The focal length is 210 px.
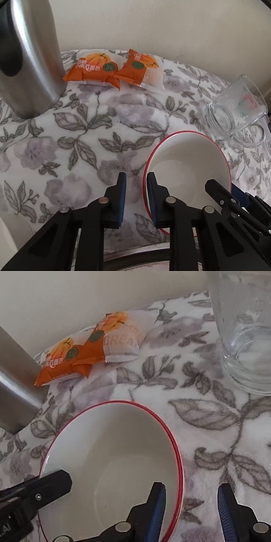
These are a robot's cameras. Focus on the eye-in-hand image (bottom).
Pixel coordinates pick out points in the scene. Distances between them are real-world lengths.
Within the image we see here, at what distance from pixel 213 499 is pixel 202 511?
0.47 inches

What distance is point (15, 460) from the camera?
271 mm

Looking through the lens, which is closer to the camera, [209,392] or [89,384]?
[209,392]

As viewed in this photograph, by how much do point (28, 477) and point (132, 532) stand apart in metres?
0.230

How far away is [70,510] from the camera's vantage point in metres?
0.147

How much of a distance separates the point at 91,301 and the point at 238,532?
41.9cm

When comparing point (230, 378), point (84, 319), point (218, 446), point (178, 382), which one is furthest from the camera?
point (84, 319)

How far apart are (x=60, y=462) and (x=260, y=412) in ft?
0.547

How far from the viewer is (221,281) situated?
10.1 centimetres

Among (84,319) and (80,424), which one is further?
(84,319)

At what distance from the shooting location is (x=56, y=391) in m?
0.307

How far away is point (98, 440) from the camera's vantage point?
0.166 metres

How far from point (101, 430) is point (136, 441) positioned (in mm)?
30

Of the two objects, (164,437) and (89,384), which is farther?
(89,384)

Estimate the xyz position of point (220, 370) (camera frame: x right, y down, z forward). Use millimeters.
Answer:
(80, -37, 185)

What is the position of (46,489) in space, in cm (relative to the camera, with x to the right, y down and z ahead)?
(-6.7, 5.5, 13.0)

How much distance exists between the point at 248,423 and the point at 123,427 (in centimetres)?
9.8

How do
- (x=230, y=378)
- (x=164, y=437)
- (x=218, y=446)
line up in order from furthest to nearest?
(x=230, y=378) > (x=218, y=446) > (x=164, y=437)

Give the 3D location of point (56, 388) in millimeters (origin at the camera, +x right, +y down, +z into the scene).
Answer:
(-127, -32, 313)

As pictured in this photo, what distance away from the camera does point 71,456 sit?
160mm

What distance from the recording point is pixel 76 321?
15.86 inches

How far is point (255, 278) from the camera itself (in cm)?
8.2

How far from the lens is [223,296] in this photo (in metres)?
0.112
